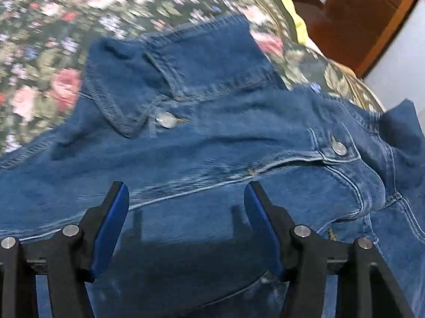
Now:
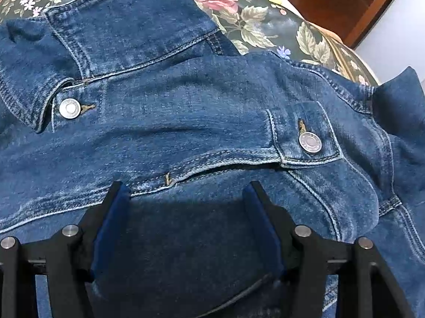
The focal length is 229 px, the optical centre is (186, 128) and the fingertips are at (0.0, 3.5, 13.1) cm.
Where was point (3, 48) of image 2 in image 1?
[101, 62]
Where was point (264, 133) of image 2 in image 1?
[310, 142]
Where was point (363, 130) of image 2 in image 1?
[372, 143]
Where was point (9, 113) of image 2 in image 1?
[103, 118]
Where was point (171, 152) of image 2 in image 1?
[252, 153]
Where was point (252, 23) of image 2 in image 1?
[293, 64]
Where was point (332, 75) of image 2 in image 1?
[350, 105]
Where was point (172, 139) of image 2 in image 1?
[250, 145]
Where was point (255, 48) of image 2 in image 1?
[295, 83]
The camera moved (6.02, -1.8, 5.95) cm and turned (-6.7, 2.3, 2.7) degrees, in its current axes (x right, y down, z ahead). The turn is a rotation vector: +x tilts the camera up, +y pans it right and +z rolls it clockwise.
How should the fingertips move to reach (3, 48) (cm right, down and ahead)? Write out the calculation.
In image 1: (101, 62)
Lens distortion: too large to triangulate
Depth ≈ 14.1 cm
Right of the camera ≈ -15.8 cm
Down from the camera ≈ -6.9 cm
From the fingertips = (right, down, depth) − fingertips = (-15.8, -6.9, 14.1) − (0.0, 3.5, 13.1) = (-15.8, -10.4, 1.0) cm
Would closing now pinch that exact spot? no
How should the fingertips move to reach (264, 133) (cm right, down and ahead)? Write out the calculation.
In image 1: (310, 142)
Lens distortion: too large to triangulate
Depth ≈ 13.9 cm
Right of the camera ≈ 4.9 cm
Down from the camera ≈ 0.4 cm
From the fingertips = (right, down, depth) − fingertips = (4.9, 0.4, 13.9) − (0.0, 3.5, 13.1) = (4.9, -3.1, 0.8) cm
Would closing now pinch that exact spot? no
